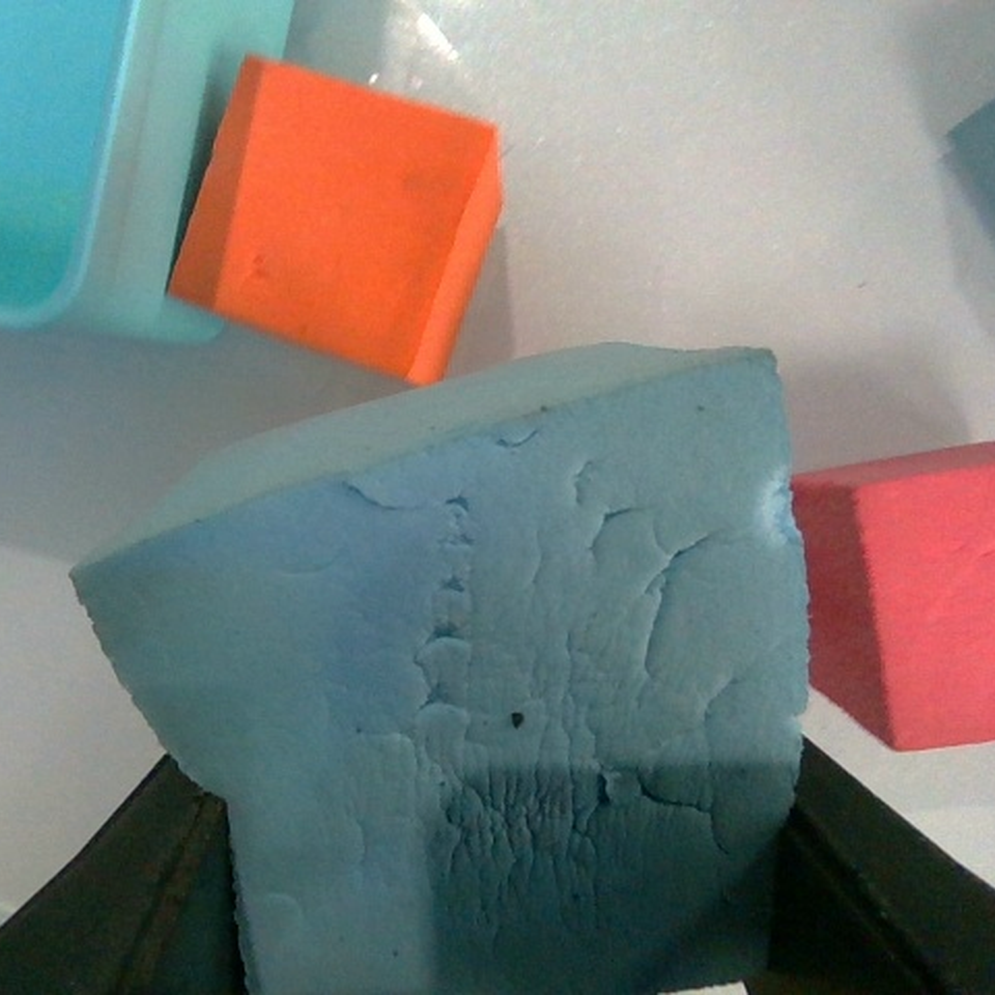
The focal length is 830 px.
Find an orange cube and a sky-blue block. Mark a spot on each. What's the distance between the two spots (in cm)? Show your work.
Orange cube: pixel (338, 218), depth ~ 19.0 cm
Sky-blue block: pixel (523, 604), depth ~ 7.3 cm
Difference in the image plane ~ 7.9 cm
Depth difference = 19.0 - 7.3 = 11.7 cm
Straight-line distance = sqrt(difference in the image plane**2 + depth difference**2) = sqrt(7.9**2 + 11.7**2) = 14.1 cm
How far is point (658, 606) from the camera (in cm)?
7.3
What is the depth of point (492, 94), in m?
0.243
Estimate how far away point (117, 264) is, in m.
0.163
